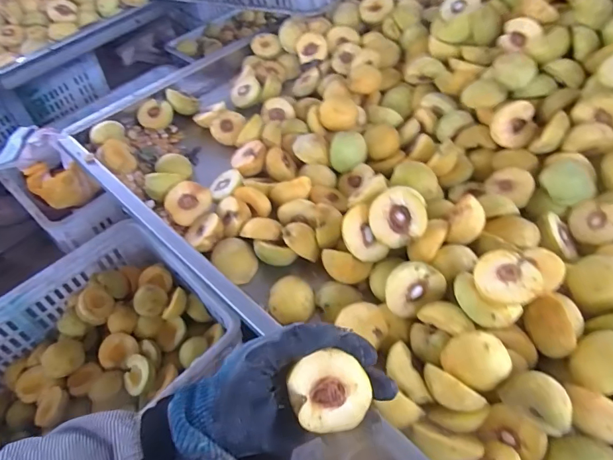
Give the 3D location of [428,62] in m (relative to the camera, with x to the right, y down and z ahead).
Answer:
(0.184, -0.253, 0.657)

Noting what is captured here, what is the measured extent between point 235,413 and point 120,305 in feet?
1.748

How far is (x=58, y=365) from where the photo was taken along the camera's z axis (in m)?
0.715

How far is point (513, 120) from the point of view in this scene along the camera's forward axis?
1.908ft

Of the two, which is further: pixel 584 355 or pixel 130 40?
pixel 130 40

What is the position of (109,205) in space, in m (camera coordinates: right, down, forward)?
(-0.398, -0.050, 0.871)

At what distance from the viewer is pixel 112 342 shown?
28.42 inches

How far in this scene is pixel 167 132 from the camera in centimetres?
77.9

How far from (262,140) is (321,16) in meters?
0.320

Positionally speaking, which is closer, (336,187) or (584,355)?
(584,355)

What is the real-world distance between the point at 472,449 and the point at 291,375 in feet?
0.593

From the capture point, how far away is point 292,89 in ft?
2.690

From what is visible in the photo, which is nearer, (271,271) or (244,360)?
(244,360)

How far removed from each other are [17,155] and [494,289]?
1.042m

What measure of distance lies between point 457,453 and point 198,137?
2.053ft

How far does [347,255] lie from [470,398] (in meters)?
0.190

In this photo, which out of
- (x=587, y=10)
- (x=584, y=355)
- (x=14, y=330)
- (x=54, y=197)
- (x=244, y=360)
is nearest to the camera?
(x=244, y=360)

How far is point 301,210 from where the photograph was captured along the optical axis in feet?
1.860

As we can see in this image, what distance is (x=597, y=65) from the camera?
56.0cm

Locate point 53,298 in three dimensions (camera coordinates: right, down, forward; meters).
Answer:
(-0.457, 0.124, 0.776)

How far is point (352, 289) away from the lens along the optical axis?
0.516 meters

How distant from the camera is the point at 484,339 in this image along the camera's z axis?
395 mm

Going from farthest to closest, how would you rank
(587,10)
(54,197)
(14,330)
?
(54,197) → (14,330) → (587,10)
